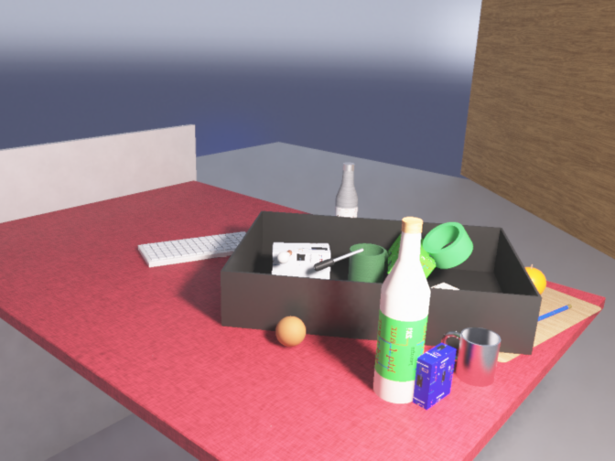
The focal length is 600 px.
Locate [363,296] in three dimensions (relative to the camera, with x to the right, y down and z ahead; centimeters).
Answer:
(10.7, 12.6, 113.0)

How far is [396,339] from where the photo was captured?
933mm

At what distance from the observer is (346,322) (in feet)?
3.781

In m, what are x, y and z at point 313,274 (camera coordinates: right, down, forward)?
(0.014, 0.102, 1.364)

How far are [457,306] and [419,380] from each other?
0.705ft

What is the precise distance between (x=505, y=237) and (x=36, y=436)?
64.76 inches

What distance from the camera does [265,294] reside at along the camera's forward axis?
115.5 centimetres

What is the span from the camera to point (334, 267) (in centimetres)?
148.9

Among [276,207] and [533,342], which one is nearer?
[533,342]

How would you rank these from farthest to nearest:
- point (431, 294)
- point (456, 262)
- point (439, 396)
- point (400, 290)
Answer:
point (456, 262) → point (431, 294) → point (439, 396) → point (400, 290)

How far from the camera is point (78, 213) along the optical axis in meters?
1.834

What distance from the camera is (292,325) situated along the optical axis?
1.099 meters

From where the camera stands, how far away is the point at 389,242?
1.505 metres

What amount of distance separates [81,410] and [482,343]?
1592mm

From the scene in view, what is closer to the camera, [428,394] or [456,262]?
[428,394]

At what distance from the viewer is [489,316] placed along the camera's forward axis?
1.112 meters

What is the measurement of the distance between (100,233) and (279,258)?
64.1cm
